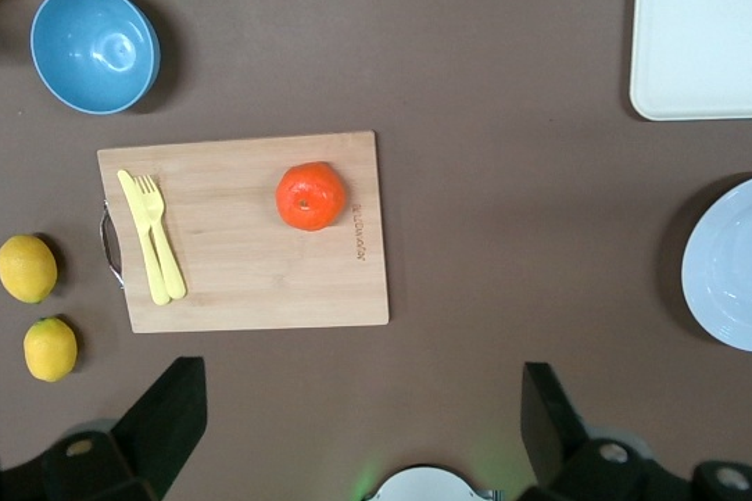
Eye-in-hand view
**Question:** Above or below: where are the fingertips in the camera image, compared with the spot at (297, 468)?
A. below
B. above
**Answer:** B

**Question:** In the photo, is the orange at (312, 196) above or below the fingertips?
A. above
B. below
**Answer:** A

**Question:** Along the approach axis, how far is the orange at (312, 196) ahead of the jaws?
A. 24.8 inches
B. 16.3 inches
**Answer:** B

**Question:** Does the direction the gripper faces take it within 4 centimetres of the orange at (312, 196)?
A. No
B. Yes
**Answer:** A

